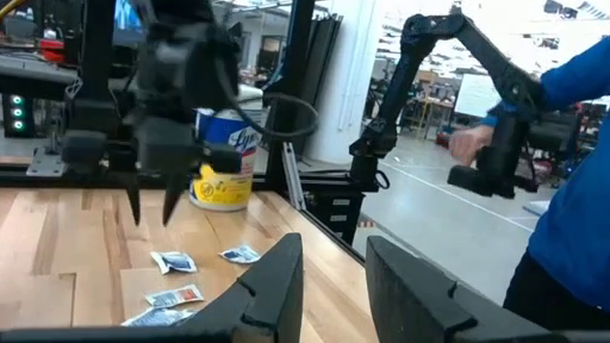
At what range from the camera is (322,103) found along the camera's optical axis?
152.23 inches

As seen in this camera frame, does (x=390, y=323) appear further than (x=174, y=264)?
No

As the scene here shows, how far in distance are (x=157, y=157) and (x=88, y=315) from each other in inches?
6.25

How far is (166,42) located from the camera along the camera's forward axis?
35.3 cm

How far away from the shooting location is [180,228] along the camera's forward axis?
0.546 metres

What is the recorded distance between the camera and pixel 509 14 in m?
3.947

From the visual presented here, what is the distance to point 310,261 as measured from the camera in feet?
1.714

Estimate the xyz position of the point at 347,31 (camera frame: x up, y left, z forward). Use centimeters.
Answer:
(132.0, -39.8, 368.3)

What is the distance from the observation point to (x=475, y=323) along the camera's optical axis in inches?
2.37

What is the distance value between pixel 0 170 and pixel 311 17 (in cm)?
57.5

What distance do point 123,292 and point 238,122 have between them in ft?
0.998

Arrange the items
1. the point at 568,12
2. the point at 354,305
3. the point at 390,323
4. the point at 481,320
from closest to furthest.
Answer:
1. the point at 481,320
2. the point at 390,323
3. the point at 354,305
4. the point at 568,12

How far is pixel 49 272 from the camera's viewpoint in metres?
0.395

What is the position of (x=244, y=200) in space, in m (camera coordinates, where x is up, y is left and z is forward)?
(-0.050, 0.102, 0.654)

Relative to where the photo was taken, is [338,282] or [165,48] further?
[338,282]

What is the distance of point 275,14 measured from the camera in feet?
13.258

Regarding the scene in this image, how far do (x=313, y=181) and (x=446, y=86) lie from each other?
382.2 cm

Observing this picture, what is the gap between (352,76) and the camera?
3.735 meters

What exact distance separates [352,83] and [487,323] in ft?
12.551

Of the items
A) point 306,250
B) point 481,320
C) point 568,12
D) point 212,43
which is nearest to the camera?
point 481,320

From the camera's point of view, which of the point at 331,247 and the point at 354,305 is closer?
the point at 354,305

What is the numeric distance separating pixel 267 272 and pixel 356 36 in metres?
3.833

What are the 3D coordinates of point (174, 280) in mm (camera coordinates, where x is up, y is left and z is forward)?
(-121, 145, 422)
